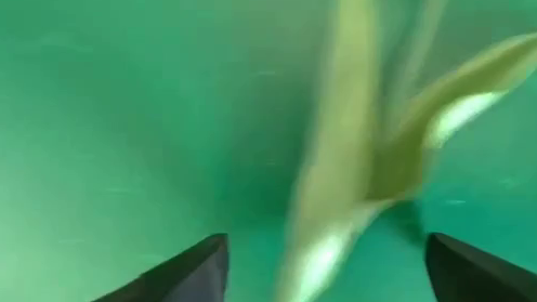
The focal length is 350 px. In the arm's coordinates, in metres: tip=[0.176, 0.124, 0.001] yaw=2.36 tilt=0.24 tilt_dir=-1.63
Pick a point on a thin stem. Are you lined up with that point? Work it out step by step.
Thin stem: pixel (327, 241)
Going straight down, the gripper lands at: (332, 244)
Error right in the picture ≈ -0.001 m
Error up in the picture ≈ 0.001 m
Picture right, in the arm's axes = (cos(yaw), sin(yaw)) = (cos(2.36), sin(2.36)) = (-0.710, 0.704)
Picture up, in the arm's axes = (-sin(yaw), cos(yaw)) = (-0.704, -0.710)
Move = error right · picture right + error up · picture up = -0.001 · (-0.710, 0.704) + 0.001 · (-0.704, -0.710) = (0.000, -0.001) m
Goal = tip + move = (0.176, 0.124) + (0.000, -0.001) = (0.176, 0.123) m
Length of the move = √(0.000² + (-0.001)²) = 0.001 m
Lined up (within 0.02 m)? 0.001 < 0.02, so yes
